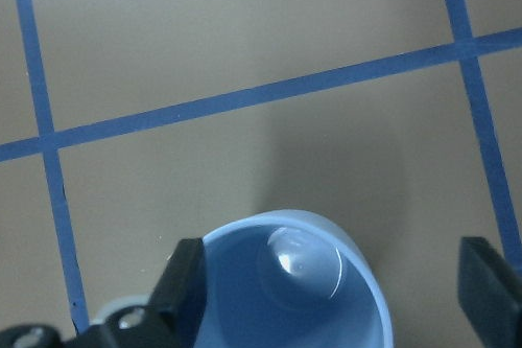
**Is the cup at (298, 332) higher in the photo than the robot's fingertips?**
no

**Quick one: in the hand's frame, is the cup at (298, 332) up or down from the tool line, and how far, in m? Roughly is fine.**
down: 0.07 m

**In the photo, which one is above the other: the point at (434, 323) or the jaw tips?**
the jaw tips

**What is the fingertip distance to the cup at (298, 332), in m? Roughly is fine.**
0.10 m

